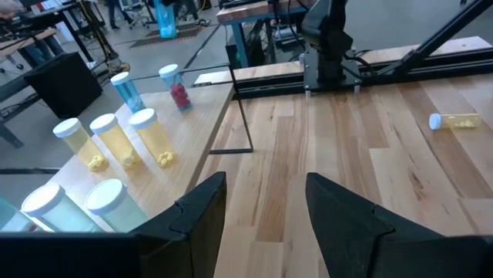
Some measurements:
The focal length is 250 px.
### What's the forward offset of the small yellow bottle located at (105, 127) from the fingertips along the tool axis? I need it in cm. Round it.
Around 14 centimeters to go.

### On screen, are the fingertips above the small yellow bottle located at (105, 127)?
No.

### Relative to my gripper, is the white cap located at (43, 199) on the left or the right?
For the white cap located at (43, 199), it's left.

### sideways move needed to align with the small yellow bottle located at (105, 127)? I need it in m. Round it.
0.15 meters left.

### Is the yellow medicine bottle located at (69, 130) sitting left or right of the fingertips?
Left, as far as I can tell.

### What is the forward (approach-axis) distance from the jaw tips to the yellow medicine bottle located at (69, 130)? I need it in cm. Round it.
Around 16 centimeters forward.

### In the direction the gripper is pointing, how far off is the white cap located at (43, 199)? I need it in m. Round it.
About 0.06 meters along the axis.

